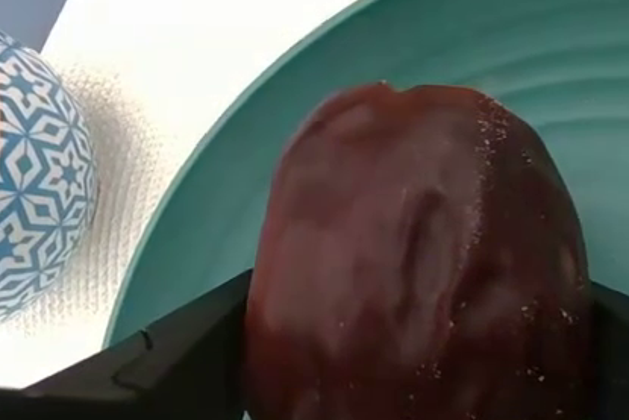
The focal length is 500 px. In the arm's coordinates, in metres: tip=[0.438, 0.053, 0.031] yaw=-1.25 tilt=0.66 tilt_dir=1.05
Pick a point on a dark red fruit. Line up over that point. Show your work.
Dark red fruit: at (420, 304)
Where the gripper would land: (404, 288)
Offset right in the picture ≈ 0.017 m
Offset up in the picture ≈ 0.000 m
Picture right, in the arm's axes = (cos(yaw), sin(yaw)) = (cos(-1.25), sin(-1.25)) = (0.315, -0.949)
Picture up, in the arm's axes = (-sin(yaw), cos(yaw)) = (0.949, 0.315)
Move = offset right × picture right + offset up × picture up = 0.017 × (0.315, -0.949) + 0.000 × (0.949, 0.315) = (0.005, -0.016) m
New position = tip + move = (0.438, 0.053) + (0.005, -0.016) = (0.443, 0.037) m
Length of the move = √(0.005² + (-0.016)²) = 0.017 m
Lined up to begin with (within 0.02 m)? 0.017 < 0.02, so yes
